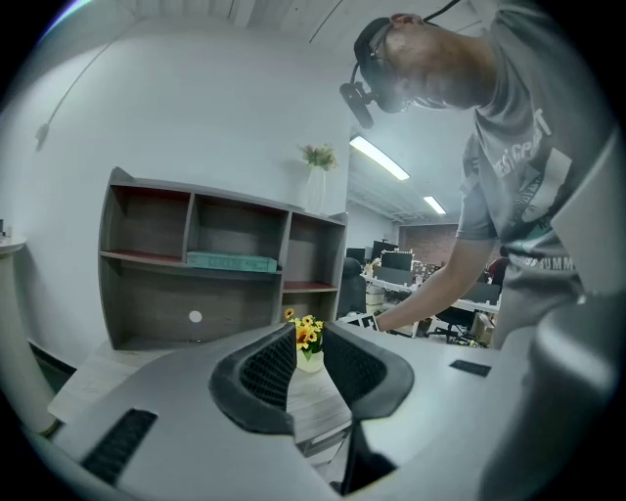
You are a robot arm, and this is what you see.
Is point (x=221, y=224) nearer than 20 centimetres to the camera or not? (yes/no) no
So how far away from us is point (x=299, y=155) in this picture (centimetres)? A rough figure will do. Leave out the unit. 43
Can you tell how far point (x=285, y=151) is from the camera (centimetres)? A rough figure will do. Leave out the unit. 41
